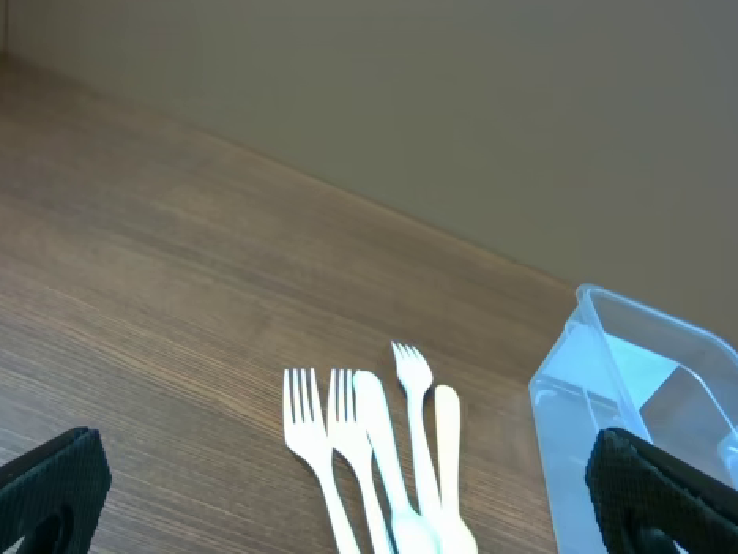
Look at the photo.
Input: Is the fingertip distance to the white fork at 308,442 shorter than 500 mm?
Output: Yes.
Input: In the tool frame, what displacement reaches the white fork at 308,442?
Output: The fingertips will meet the white fork at 308,442 after a gripper-frame move of 26 mm left, 153 mm down and 157 mm forward.
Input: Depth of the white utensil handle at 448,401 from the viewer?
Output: The z-distance from the camera to the white utensil handle at 448,401 is 369 mm.
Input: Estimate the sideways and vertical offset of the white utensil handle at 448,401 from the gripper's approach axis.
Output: The in-plane displacement from the gripper axis to the white utensil handle at 448,401 amounts to 69 mm right and 175 mm down.
